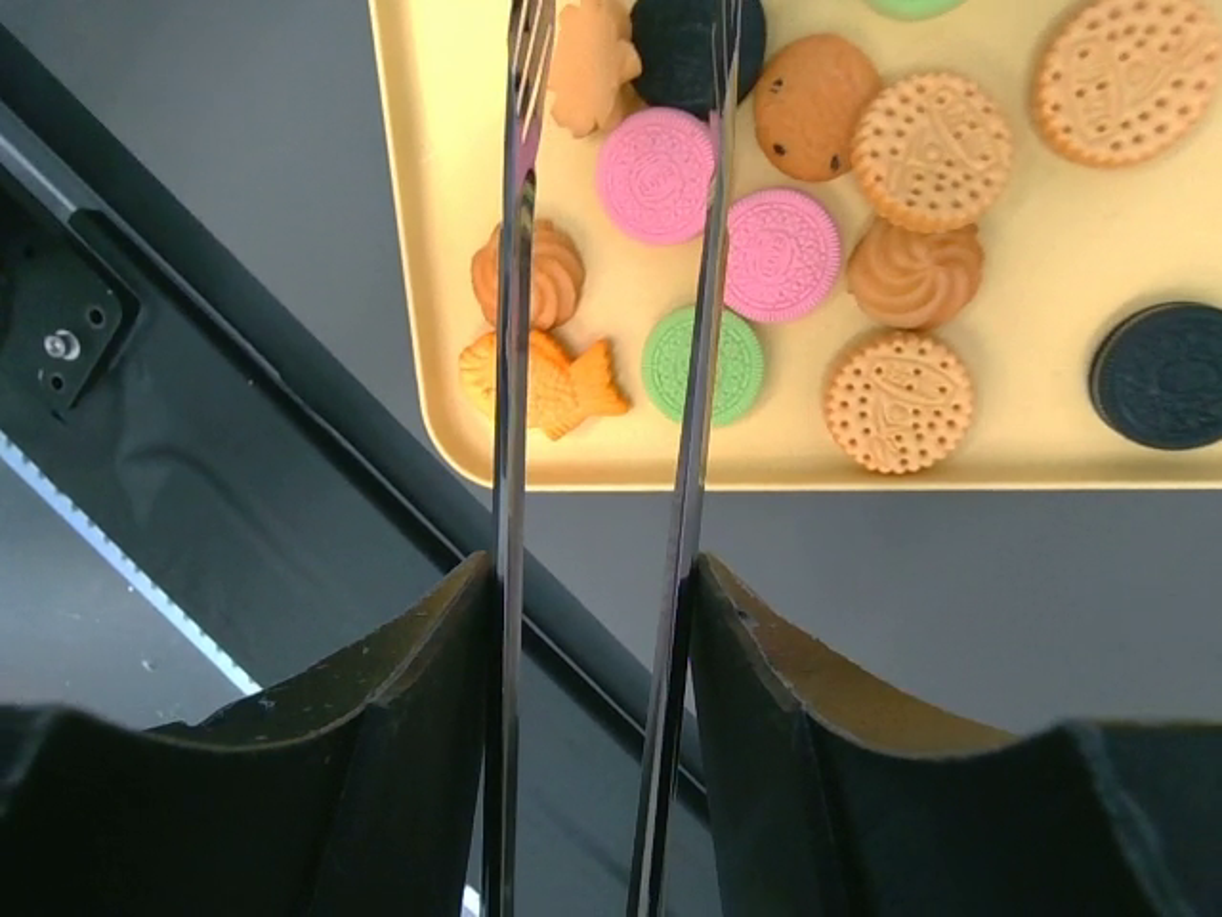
Of left or right, which half of the picture lacks the orange cookie at (930, 144)? -> Left
If the image's left-right axis were kept as is, which side of the dotted cookie at (898, 402) would the black cookie at (1156, 371) be on: right or left? -> Right
In the image, which direction should the black cookie at (1156, 371) be nudged to increase its distance from the dotted cookie at (898, 402), right or left? -> Right
